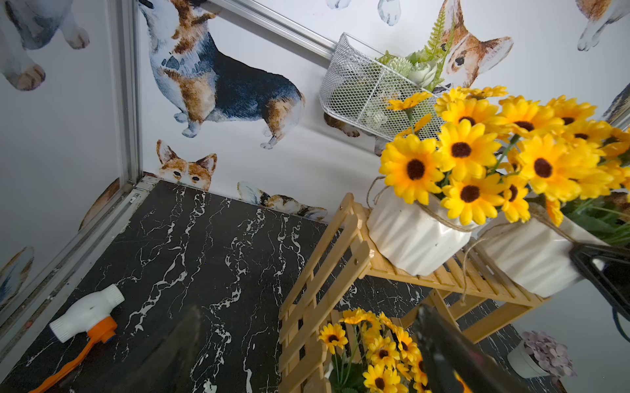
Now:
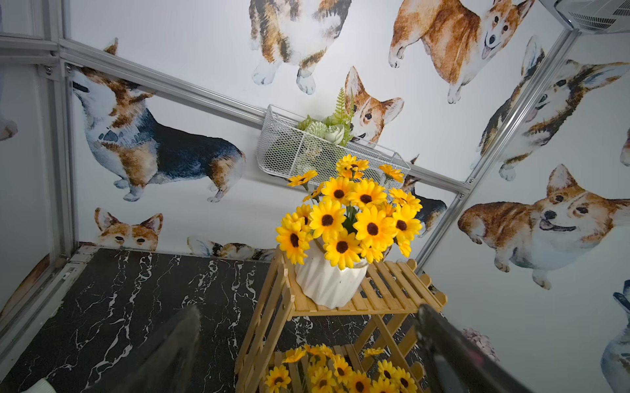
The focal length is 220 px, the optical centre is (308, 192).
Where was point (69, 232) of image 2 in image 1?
[135, 160]
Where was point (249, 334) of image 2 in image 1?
[298, 286]
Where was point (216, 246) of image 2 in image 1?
[264, 195]
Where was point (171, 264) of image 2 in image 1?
[222, 205]
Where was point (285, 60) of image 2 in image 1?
out of view
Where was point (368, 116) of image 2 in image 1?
[460, 61]
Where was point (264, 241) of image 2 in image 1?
[312, 198]
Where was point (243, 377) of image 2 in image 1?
[289, 325]
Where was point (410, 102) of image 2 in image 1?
[521, 44]
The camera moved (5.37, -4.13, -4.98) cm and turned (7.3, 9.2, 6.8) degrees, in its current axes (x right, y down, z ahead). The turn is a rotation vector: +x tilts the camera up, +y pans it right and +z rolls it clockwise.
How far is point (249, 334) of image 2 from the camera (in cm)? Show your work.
Match in image 1: (298, 286)
Lens distortion: small, but non-square pixels can throw off triangulation
Estimated depth ≈ 40.3 cm
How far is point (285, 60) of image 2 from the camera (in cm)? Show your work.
Match in image 1: out of view, so can't triangulate
Estimated depth ≈ 50.8 cm
